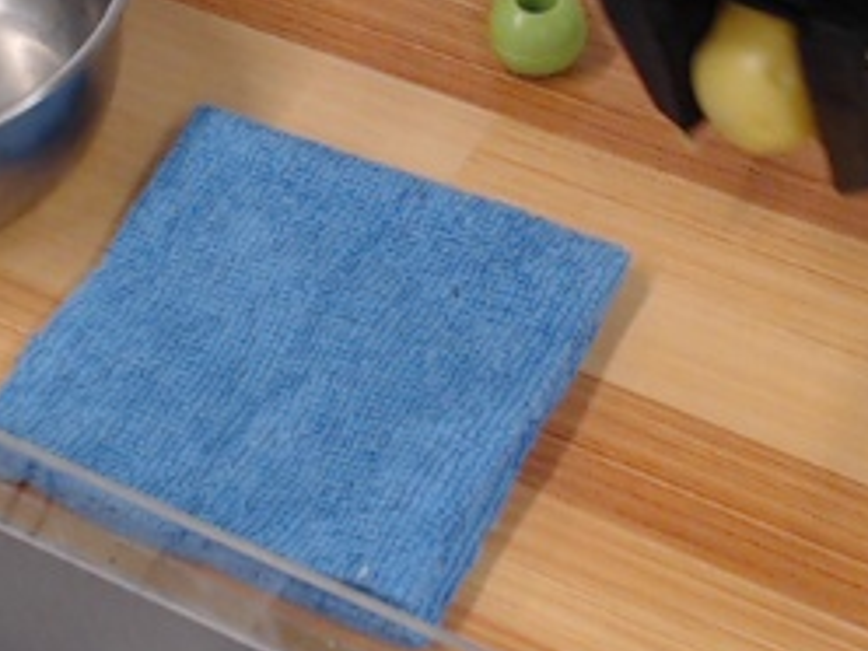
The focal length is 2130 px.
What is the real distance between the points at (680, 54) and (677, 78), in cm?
0.5
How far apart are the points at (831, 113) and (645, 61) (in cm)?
4.8
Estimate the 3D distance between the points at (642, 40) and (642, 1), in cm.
1.3
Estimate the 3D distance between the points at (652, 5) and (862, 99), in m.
0.051
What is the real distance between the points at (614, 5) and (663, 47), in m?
0.014
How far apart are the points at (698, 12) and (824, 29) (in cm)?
5.4
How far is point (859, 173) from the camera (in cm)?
41.4
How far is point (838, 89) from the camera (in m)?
0.393
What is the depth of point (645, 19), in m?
0.421
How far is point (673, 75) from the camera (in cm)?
43.5
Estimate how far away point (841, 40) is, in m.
0.381
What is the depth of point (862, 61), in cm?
38.3
